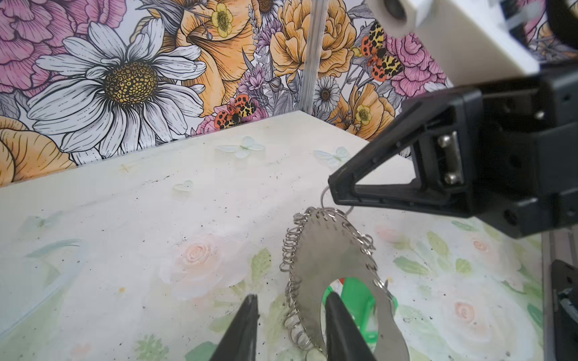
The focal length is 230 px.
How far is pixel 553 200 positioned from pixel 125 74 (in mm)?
626

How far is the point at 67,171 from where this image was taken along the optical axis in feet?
1.435

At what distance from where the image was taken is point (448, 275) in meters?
0.337

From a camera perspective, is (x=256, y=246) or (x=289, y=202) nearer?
(x=256, y=246)

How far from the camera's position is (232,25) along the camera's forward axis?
22.89 inches

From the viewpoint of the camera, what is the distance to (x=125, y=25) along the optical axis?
439 mm

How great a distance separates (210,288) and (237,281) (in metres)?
0.033

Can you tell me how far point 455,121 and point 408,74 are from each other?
628mm

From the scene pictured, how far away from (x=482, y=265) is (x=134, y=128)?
729 mm

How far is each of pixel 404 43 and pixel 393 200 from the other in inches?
25.46

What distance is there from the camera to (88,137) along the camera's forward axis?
0.476m

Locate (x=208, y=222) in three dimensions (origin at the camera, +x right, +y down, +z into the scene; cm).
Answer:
(-13.1, 6.4, 37.3)

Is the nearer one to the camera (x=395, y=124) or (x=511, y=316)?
(x=395, y=124)

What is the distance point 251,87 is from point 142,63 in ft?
0.978

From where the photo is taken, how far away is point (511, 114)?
0.103 m

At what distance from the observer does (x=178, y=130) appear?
604mm

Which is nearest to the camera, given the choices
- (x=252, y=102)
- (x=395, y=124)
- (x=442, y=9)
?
(x=442, y=9)

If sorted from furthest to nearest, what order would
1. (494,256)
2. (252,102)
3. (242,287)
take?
(252,102) → (494,256) → (242,287)

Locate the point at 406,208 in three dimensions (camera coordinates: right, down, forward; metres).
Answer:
(0.072, 0.016, 0.138)

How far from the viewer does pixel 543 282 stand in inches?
13.51

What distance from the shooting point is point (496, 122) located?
0.111m

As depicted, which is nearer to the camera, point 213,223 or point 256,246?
point 256,246

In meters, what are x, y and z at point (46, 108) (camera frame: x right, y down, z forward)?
(-0.438, -0.122, 0.415)
